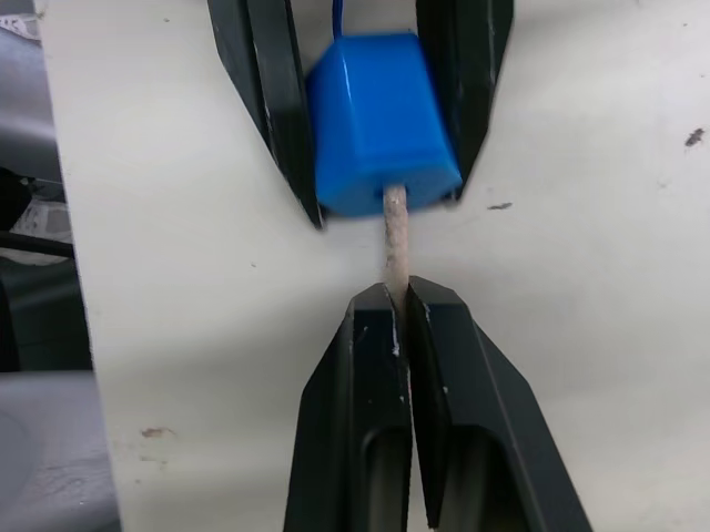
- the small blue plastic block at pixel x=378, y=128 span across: 2.7 cm
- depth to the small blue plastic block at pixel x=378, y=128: 8.7 cm
